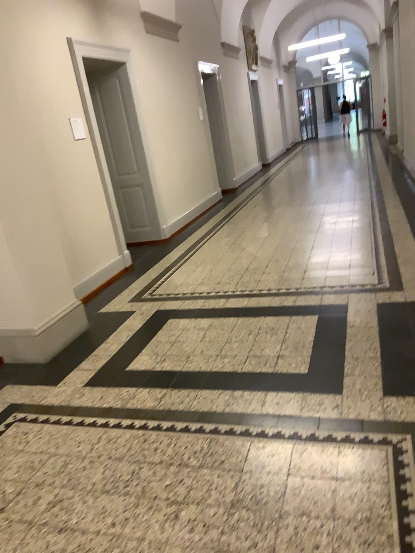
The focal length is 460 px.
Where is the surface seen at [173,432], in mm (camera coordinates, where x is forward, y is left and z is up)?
(2377, 183, -813)

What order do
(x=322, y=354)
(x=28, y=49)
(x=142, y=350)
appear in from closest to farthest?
(x=322, y=354), (x=142, y=350), (x=28, y=49)

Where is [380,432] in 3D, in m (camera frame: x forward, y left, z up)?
(2.12, -0.79, -0.73)

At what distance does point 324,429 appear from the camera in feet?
7.23

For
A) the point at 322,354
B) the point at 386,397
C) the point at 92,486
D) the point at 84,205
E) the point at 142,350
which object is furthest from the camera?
the point at 84,205

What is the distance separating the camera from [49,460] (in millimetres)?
2311

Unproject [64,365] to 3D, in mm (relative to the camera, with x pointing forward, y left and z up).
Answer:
(3299, 1029, -647)

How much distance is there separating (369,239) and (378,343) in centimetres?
225

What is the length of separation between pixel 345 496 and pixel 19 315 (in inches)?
99.6

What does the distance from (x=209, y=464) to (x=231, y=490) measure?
0.20 m

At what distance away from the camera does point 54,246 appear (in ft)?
11.8

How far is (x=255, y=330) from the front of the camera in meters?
3.37

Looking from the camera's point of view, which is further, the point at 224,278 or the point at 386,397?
the point at 224,278

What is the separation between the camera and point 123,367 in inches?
123

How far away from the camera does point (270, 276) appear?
437 centimetres

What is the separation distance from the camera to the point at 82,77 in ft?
16.0

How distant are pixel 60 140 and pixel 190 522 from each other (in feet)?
12.4

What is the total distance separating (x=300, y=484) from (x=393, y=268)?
8.74ft

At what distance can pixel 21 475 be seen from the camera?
2.24 meters

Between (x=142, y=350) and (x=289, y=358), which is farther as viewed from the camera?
(x=142, y=350)

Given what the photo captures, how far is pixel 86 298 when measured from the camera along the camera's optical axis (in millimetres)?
4652

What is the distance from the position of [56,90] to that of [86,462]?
3.62 metres

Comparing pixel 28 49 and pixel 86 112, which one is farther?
pixel 86 112
